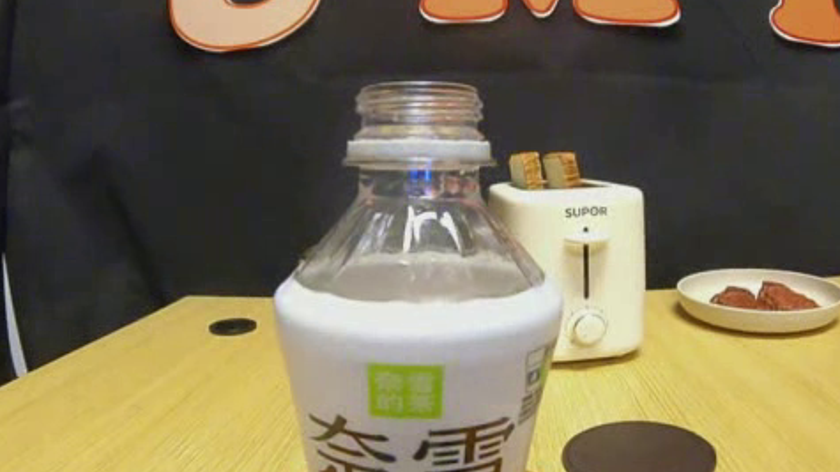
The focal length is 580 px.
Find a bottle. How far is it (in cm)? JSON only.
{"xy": [414, 297], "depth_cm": 9.4}
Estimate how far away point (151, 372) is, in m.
0.438
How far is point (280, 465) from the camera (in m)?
0.298
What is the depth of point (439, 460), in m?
0.097
